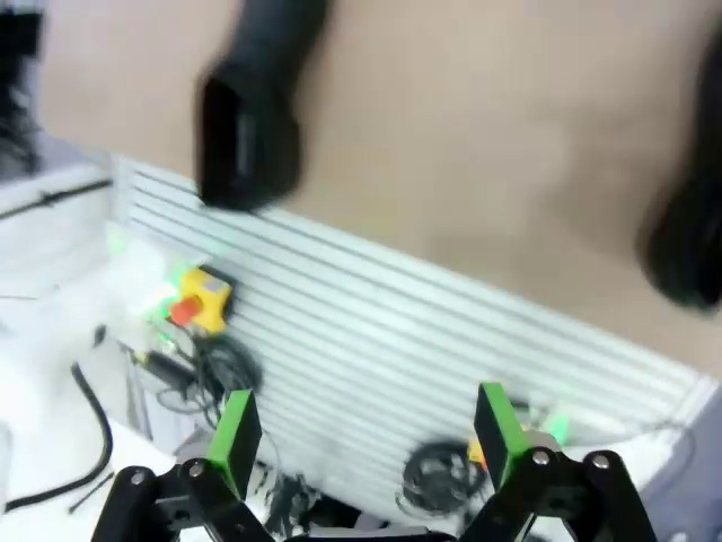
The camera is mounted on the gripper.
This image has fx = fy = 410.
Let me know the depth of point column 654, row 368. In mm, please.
441 millimetres or so.

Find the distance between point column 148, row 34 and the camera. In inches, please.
I'd say 14.3 inches.

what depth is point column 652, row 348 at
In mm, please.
It's roughly 310 millimetres from the lens.

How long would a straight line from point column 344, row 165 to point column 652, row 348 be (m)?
Just about 0.333 metres.

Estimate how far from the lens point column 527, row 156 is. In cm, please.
It's 29.4 centimetres away.

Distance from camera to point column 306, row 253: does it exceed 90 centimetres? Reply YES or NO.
NO

